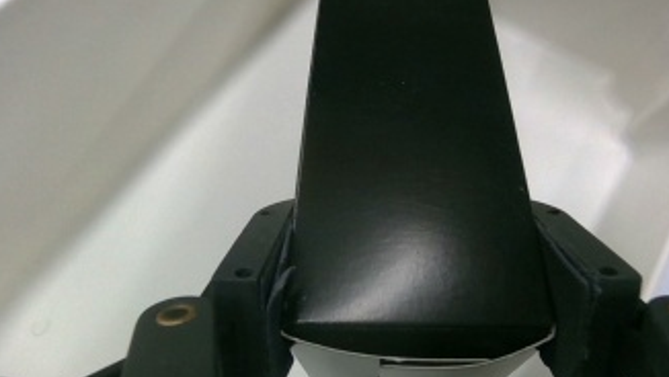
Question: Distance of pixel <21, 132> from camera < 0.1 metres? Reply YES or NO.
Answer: NO

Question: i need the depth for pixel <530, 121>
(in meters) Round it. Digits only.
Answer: 0.20

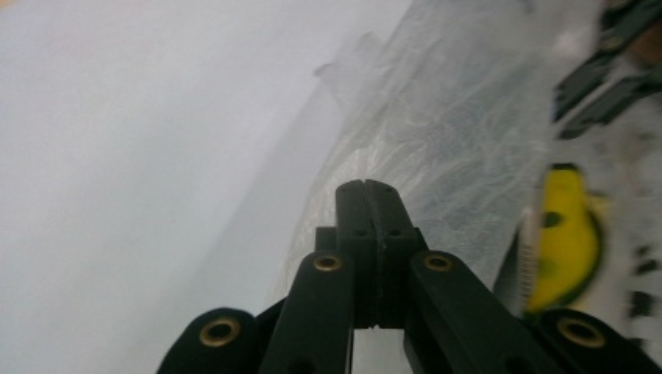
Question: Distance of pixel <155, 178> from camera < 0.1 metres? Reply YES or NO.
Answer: NO

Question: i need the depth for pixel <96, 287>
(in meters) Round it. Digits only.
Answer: 0.17

